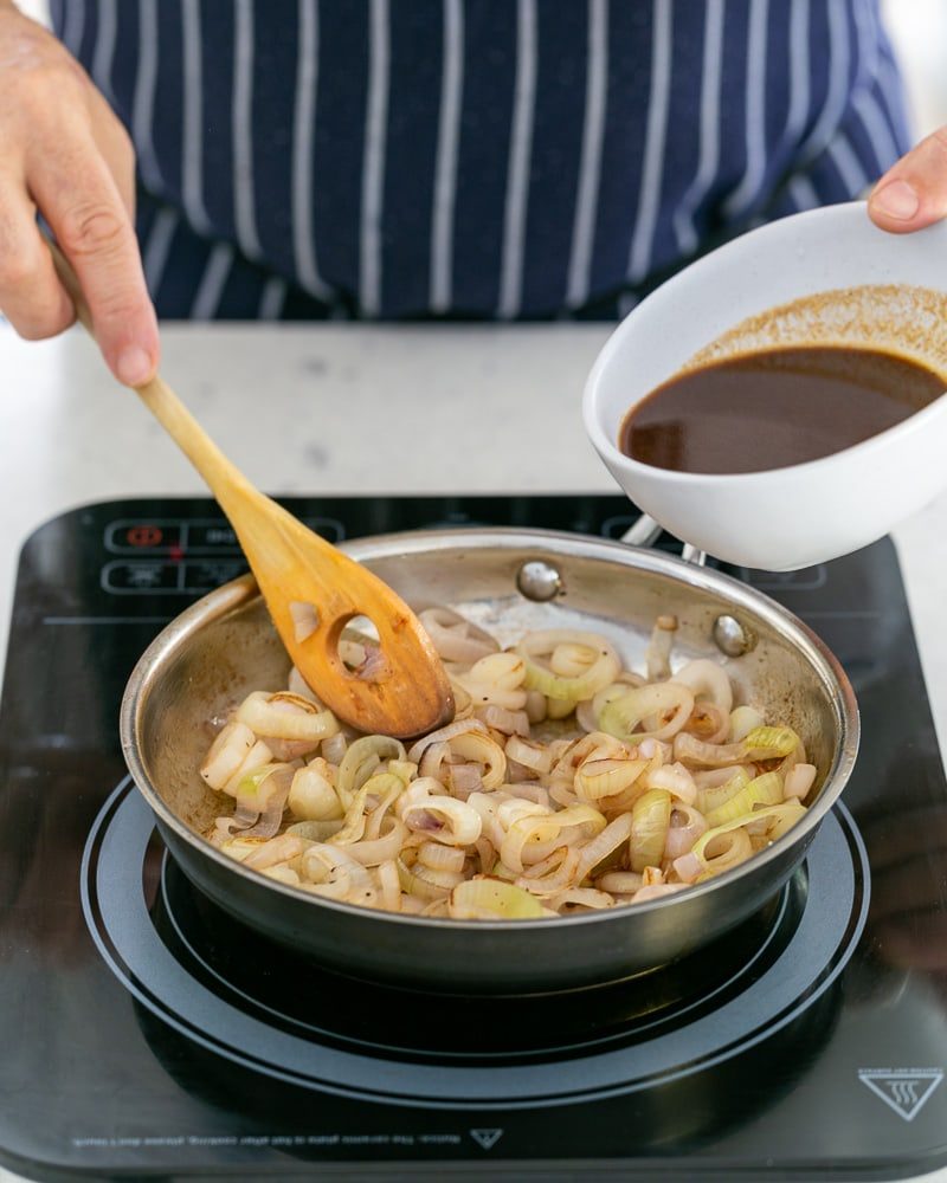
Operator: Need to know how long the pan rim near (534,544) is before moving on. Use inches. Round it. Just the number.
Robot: 10
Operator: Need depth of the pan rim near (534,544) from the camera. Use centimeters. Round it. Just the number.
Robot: 83
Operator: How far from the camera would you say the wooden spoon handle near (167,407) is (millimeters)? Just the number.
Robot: 813
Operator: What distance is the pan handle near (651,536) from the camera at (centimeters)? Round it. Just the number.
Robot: 85
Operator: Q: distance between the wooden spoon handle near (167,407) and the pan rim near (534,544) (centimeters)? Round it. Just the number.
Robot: 14
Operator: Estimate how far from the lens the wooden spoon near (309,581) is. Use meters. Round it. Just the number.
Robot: 0.79
